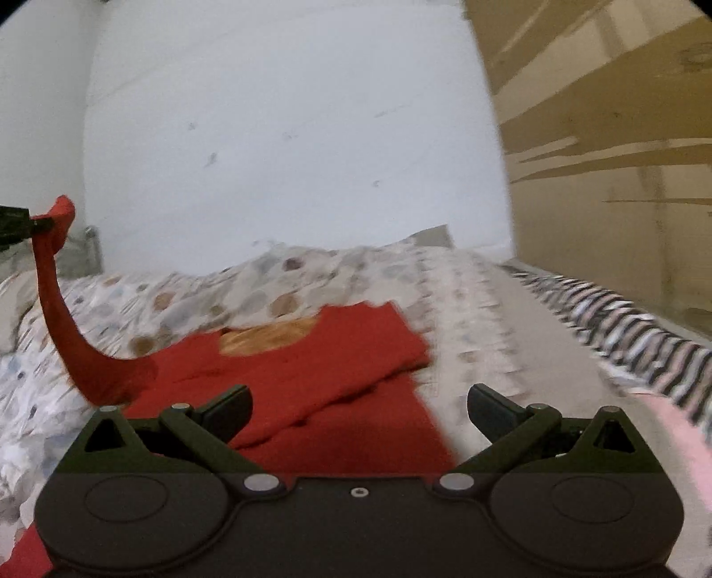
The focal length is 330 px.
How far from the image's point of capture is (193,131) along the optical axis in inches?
55.02

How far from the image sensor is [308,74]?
1309mm

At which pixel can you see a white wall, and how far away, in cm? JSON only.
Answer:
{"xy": [285, 133], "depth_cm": 139.7}

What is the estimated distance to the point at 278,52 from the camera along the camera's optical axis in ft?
4.18

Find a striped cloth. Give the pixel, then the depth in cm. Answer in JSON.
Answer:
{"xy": [623, 319], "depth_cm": 41.1}

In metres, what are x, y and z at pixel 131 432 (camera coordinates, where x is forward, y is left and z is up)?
(0.064, 0.057, -0.031)

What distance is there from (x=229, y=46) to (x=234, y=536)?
6.529 ft

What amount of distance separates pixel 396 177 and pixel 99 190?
1776mm

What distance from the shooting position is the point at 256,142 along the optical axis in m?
1.41

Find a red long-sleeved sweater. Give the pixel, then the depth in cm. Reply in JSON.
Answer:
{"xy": [338, 383], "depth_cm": 33.5}

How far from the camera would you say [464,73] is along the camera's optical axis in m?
1.26

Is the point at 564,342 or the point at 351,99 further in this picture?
the point at 351,99

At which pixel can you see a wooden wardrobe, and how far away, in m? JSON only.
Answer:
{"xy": [614, 155], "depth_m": 0.599}

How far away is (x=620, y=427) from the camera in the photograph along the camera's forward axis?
0.07 m

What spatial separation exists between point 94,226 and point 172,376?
6.250 ft

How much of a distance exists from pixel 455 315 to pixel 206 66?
1.81 m

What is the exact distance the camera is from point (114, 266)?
1611mm

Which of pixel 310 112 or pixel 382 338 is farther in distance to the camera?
pixel 310 112

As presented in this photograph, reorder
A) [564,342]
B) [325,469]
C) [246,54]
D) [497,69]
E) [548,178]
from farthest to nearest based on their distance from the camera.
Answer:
[246,54]
[497,69]
[548,178]
[564,342]
[325,469]

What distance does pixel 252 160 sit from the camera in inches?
56.55

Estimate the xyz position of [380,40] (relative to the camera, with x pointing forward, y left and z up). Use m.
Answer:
(1.241, -0.101, 1.305)

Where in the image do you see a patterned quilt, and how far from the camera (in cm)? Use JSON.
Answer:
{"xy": [285, 284], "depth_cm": 66.0}
